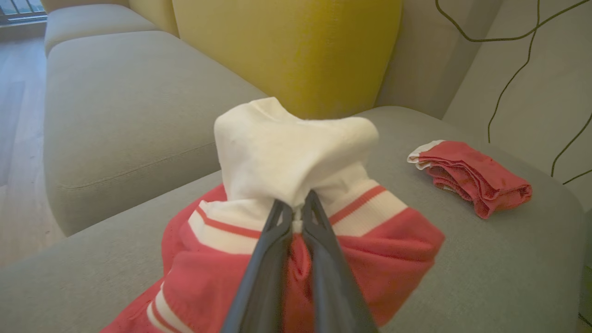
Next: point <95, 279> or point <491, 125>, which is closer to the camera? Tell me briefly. The nearer one is point <95, 279>.
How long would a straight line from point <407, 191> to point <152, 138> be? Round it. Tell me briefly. Around 51 centimeters.
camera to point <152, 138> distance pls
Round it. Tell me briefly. 48 centimeters or so.
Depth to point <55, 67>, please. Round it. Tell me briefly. 80 centimeters from the camera.
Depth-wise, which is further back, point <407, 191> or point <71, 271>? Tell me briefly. Point <407, 191> is further away.
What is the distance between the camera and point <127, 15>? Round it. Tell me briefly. Roughly 150 centimeters.
